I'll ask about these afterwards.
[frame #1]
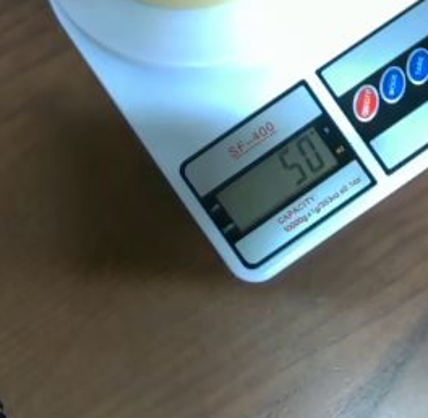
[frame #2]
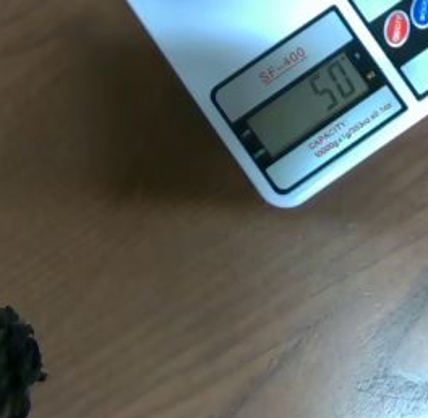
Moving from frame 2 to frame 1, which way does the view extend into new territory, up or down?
Up
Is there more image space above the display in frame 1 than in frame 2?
Yes
